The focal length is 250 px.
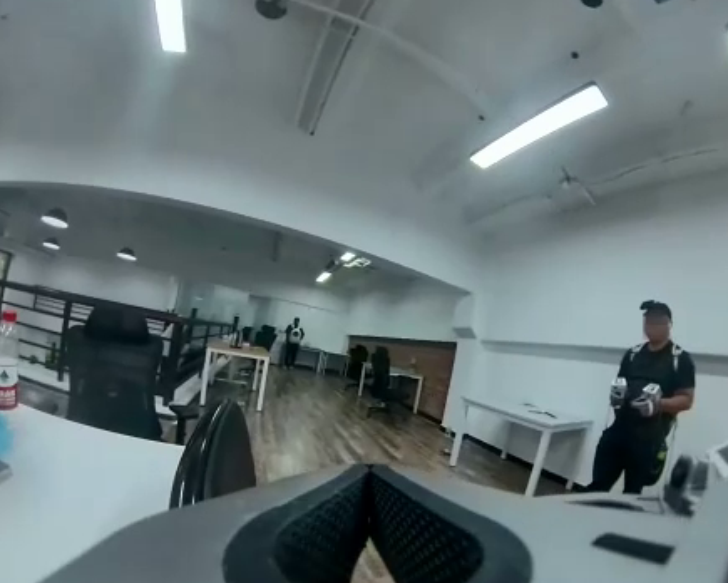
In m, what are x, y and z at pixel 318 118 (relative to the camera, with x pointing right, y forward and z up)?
(-0.504, 2.681, 2.000)

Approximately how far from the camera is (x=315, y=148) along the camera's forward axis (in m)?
2.975

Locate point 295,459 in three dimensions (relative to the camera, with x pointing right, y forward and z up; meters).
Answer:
(-0.603, 1.813, -1.427)

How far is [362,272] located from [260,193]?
356.3cm

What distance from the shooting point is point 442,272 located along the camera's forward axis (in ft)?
11.293

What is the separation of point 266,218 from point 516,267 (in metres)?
3.211

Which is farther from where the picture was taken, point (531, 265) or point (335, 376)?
point (335, 376)

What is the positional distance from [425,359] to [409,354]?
0.560 metres

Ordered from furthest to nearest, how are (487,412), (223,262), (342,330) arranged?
(342,330) → (223,262) → (487,412)

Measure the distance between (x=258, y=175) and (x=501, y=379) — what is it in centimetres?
391.8

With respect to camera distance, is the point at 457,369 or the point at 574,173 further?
the point at 457,369

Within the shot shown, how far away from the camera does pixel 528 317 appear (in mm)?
2852

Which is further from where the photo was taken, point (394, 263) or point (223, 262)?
point (223, 262)

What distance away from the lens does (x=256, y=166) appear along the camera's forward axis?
269.6 cm

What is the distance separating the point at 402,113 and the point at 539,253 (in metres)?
2.348

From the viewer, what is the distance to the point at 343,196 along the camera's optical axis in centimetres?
303.6

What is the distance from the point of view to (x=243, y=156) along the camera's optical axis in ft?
8.699

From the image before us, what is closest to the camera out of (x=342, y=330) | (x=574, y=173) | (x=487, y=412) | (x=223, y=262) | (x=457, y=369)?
(x=574, y=173)

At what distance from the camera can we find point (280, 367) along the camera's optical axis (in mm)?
5526

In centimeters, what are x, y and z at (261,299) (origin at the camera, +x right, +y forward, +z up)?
(-225.6, 538.0, -12.2)

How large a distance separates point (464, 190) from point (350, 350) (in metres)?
3.973

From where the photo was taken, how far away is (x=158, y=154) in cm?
228.9

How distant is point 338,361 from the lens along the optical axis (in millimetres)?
5650
